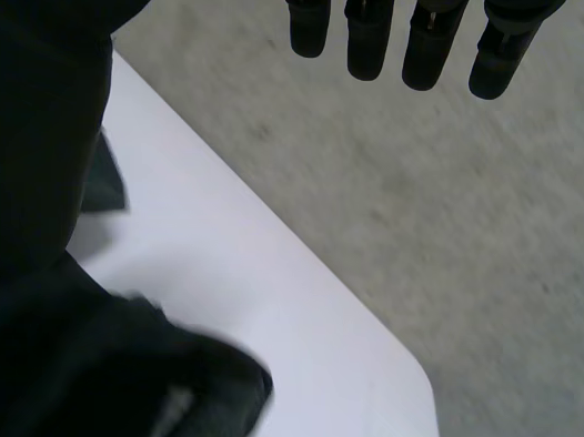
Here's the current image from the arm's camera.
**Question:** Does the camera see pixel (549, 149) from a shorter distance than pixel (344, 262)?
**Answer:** Yes.

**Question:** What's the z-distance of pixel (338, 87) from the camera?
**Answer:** 595mm.

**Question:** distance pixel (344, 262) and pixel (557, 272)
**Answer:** 291mm.

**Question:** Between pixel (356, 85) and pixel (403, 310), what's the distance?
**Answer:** 333mm.

